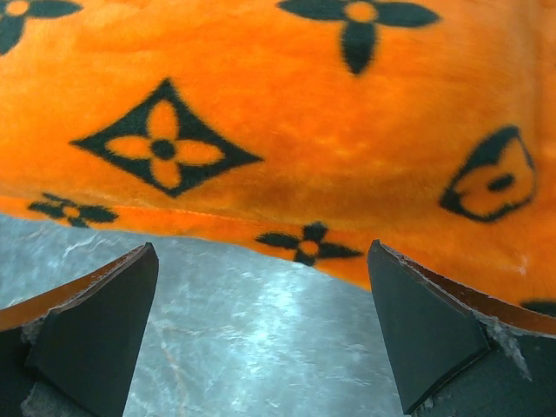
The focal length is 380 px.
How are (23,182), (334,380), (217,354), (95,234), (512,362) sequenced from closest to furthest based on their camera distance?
(512,362)
(23,182)
(334,380)
(217,354)
(95,234)

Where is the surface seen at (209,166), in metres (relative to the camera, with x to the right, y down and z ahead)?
(-0.029, -0.018, 0.161)

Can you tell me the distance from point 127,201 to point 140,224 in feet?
0.115

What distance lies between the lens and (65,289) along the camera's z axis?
0.096 metres

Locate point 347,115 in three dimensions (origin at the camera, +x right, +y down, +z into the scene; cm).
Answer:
(2.8, -3.7, 15.2)

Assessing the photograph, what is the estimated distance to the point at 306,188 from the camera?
0.163 meters

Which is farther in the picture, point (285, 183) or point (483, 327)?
point (285, 183)

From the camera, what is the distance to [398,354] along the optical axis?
0.117m

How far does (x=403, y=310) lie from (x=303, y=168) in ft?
0.230

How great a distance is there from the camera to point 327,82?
0.497ft

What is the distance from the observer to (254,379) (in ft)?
0.792

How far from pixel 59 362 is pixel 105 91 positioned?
0.395ft

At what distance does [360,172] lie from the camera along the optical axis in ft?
0.516

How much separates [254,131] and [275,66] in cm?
2.7

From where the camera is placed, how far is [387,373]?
0.212m

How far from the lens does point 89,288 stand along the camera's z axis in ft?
0.311

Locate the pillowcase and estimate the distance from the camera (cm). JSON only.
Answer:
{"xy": [290, 95], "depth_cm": 15.1}

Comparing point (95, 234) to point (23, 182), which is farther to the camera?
point (95, 234)
